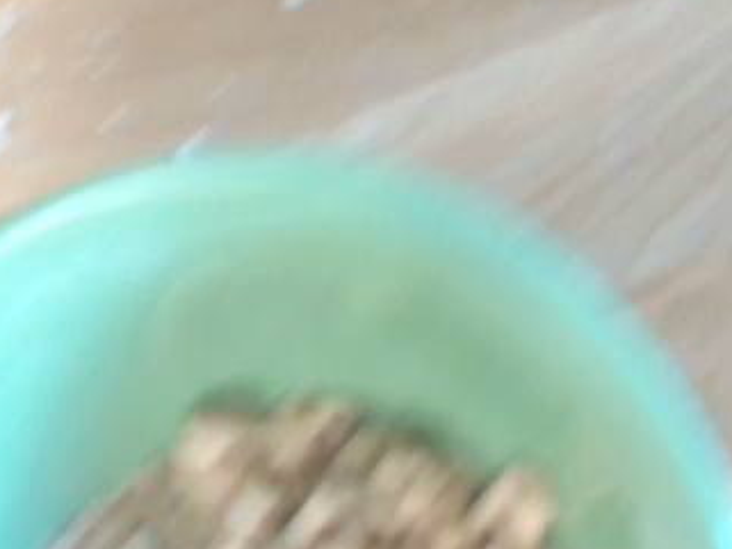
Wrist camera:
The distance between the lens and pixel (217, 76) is twenty-eight centimetres.
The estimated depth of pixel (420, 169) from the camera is twenty-seven centimetres.
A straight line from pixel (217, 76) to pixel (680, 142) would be nine centimetres long.
